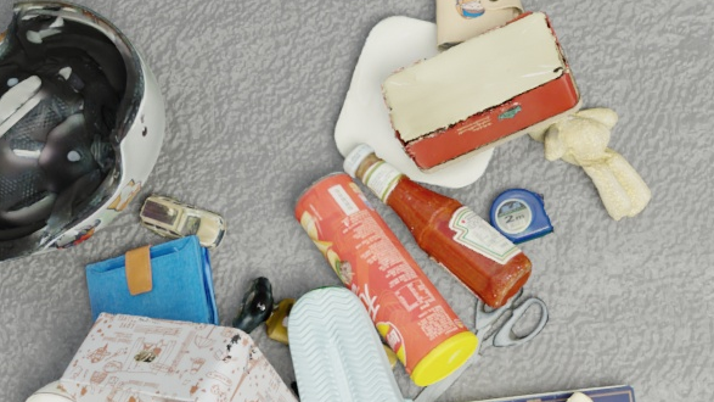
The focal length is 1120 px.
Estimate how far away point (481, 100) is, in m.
0.987
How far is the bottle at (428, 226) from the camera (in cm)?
105.2
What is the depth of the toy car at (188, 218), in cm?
114.1
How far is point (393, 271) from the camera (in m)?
1.020
